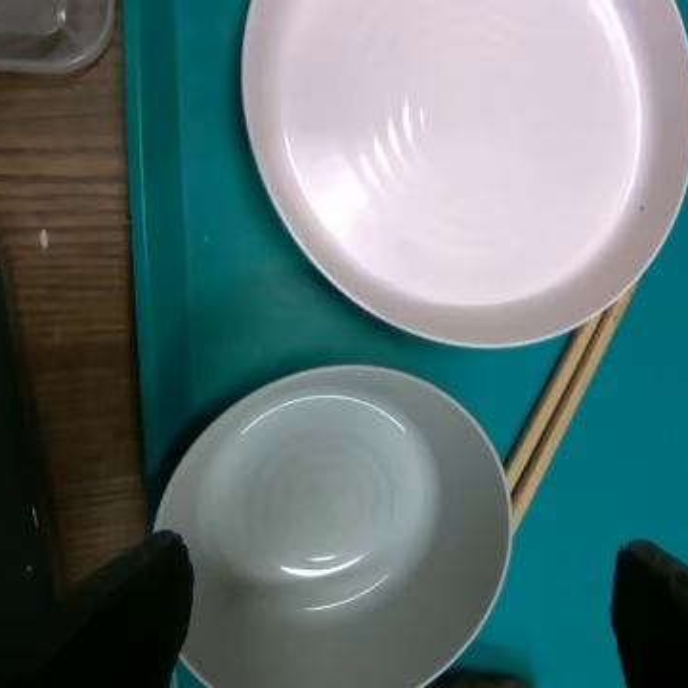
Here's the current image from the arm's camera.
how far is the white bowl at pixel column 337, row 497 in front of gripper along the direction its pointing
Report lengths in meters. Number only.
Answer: 0.124
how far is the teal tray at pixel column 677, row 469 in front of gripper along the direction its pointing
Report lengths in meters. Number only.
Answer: 0.173
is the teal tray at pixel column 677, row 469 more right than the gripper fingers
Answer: yes
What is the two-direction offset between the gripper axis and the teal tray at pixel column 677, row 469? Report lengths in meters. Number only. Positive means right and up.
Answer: [0.132, -0.114]
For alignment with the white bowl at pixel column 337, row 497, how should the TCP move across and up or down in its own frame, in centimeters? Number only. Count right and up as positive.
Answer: [-2.6, -9.0]
